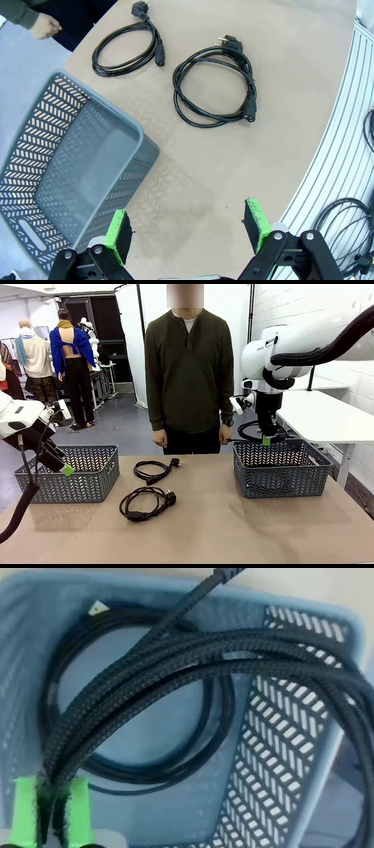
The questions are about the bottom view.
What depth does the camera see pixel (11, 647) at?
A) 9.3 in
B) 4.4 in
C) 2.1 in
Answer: A
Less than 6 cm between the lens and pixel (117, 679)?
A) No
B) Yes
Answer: A
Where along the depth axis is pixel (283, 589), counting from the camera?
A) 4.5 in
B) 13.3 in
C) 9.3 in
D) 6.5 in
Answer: B
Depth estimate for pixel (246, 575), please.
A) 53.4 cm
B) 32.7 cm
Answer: B
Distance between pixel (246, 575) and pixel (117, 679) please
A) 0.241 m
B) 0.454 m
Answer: A
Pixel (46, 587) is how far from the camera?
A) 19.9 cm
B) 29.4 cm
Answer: B
